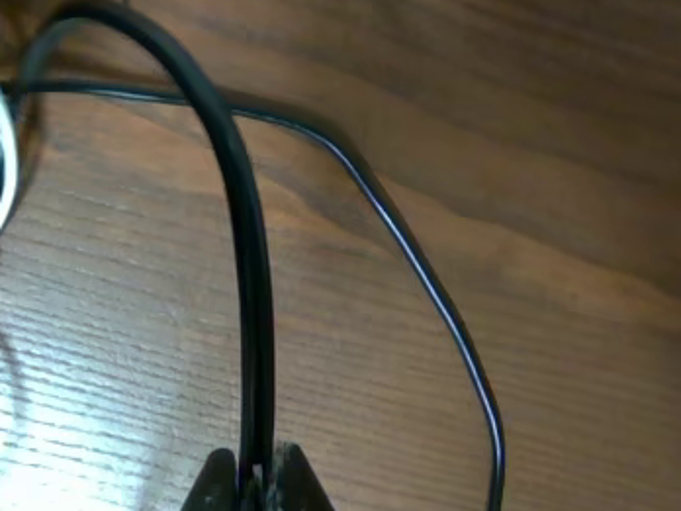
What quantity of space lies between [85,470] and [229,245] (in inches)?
3.48

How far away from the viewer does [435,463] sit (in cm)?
22.1

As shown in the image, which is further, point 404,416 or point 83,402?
point 404,416

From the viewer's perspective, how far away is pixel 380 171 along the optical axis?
209 millimetres

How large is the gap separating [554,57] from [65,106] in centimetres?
15.6

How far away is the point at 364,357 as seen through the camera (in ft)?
0.699

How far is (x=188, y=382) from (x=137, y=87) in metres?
0.095

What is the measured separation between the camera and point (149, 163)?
193 millimetres

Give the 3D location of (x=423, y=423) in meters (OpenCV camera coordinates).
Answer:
(0.027, 0.057, 0.219)

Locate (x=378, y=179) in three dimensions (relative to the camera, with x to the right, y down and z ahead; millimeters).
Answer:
(11, -24, 209)

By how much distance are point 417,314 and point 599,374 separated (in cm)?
6.8

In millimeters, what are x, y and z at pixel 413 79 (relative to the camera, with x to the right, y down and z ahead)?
(22, -55, 209)

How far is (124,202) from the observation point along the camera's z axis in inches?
7.57

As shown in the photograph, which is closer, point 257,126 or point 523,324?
point 257,126

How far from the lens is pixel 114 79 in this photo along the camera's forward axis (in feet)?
0.620

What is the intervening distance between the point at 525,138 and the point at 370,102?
0.171 feet

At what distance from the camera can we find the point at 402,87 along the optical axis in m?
0.208

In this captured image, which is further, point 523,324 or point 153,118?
point 523,324

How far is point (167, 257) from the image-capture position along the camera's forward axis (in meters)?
0.196

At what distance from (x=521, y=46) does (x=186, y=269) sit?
0.420 feet

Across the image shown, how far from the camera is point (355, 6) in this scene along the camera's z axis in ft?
0.667
